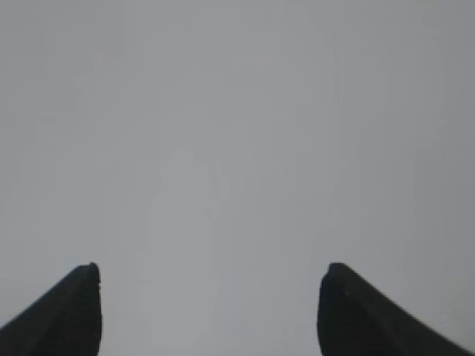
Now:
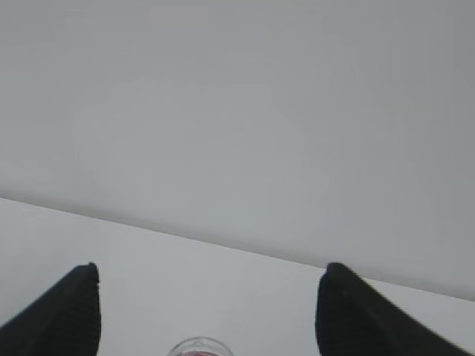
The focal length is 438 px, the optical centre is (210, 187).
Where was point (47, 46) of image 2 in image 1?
out of view
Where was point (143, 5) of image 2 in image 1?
[21, 187]
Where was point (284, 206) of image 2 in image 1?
[184, 323]
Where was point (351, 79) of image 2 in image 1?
[205, 215]
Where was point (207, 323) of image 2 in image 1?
out of view
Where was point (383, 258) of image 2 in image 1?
[277, 348]
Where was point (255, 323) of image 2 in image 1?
out of view
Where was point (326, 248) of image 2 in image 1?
[229, 351]
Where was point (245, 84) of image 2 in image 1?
[123, 233]
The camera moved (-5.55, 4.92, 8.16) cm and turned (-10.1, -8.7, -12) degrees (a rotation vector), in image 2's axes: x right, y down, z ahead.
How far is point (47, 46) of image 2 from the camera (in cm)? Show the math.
In image 1: out of view, so can't triangulate
Depth ≈ 46.5 cm
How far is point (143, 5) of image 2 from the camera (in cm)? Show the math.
In image 1: (21, 187)
Lens distortion: small
Corrected for the turn = (21, 187) rotated by (10.1, 8.7, 12) degrees = (104, 80)
Parallax in y = 80 - 5 = 75 px
Pixels from centre = 80 - 187 = -107 px
Depth = (focal length · move down - pixels from centre · move ahead) / parallax = (438 · 4.92 - (-107) · 8.16) / 75 = (2154.96 - (-873.12)) / 75 = 3028.08 / 75 = 40.4 cm
